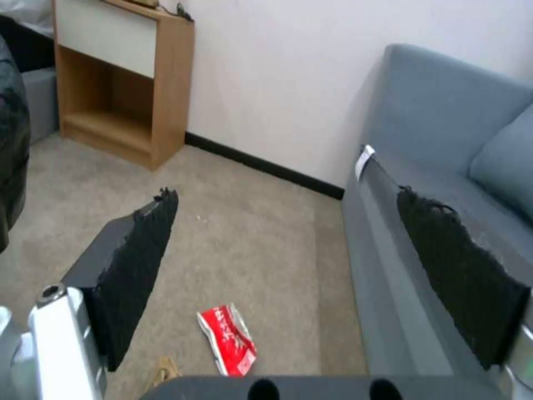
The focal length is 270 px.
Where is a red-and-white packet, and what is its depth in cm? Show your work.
Location: (221, 323)
Edge pixels: (211, 348), (248, 332)
Span in pixels = sqrt((248 - 211)^2 + (348 - 332)^2) = 40 px
True span ≈ 8.5 cm
Depth = focal length * true span / span in pixels = 270 * 8.5 / 40 = 57.4 cm
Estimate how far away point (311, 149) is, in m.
1.32
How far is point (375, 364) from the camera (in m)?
0.60
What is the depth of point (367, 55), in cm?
115.6
